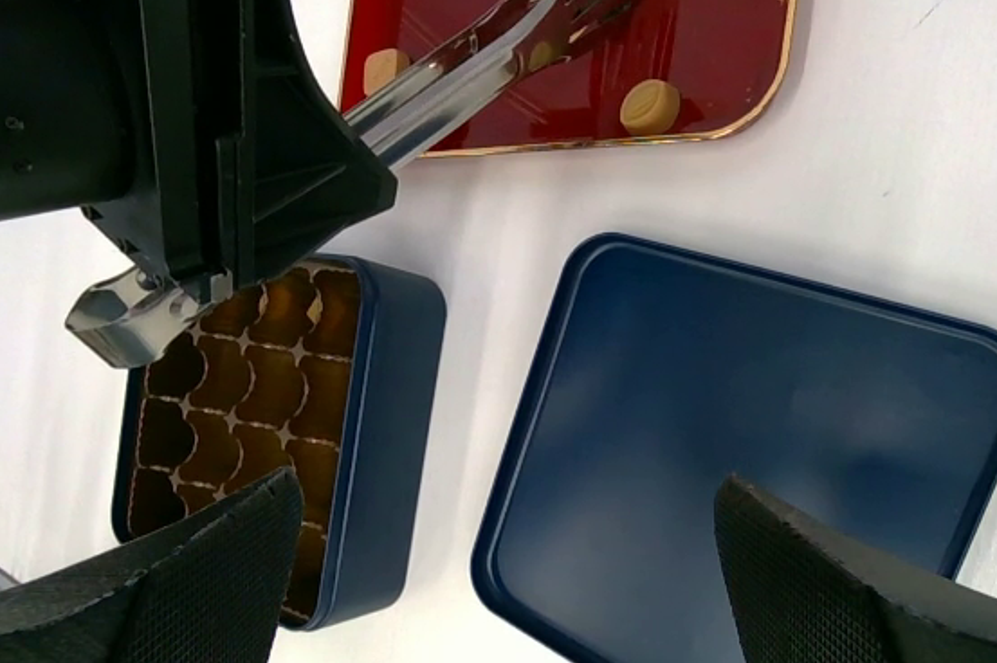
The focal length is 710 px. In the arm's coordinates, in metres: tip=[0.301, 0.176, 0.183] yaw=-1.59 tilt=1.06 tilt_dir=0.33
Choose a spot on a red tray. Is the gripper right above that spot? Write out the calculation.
Red tray: at (709, 35)
Spot straight below the gripper: (725, 478)
Error right in the picture: about 0.000 m
Error up in the picture: about 0.189 m
Picture right, in the arm's axes = (cos(yaw), sin(yaw)) = (cos(-1.59), sin(-1.59)) = (-0.019, -1.000)
Picture up, in the arm's axes = (-sin(yaw), cos(yaw)) = (1.000, -0.019)
Move = error right * picture right + error up * picture up = 0.000 * (-0.019, -1.000) + 0.189 * (1.000, -0.019) = (0.189, -0.004) m
Goal = tip + move = (0.301, 0.176) + (0.189, -0.004) = (0.490, 0.172) m
Length of the move = sqrt(0.189^2 + (-0.004)^2) = 0.189 m
Lined up (within 0.02 m)? 0.189 >= 0.02, so no
